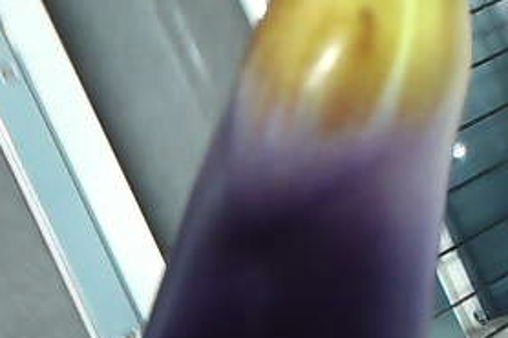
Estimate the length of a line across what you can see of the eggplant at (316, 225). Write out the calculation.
Physical size ≈ 3.0 cm
Opposite edges: (187, 209), (435, 241)
Size in pixels = √((435 − 187)² + (241 − 209)²) = 250 px
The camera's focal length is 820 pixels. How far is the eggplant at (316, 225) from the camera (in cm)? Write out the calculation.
Distance = focal length × physical size / size in pixels = 820 × 3.0 / 250 = 9.8 cm
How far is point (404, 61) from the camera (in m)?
0.09
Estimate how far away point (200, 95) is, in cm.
40.8
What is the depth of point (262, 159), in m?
0.09
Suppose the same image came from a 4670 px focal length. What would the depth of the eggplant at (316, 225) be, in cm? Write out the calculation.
Distance = focal length × physical size / size in pixels = 4670 × 3.0 / 250 = 56.0 cm
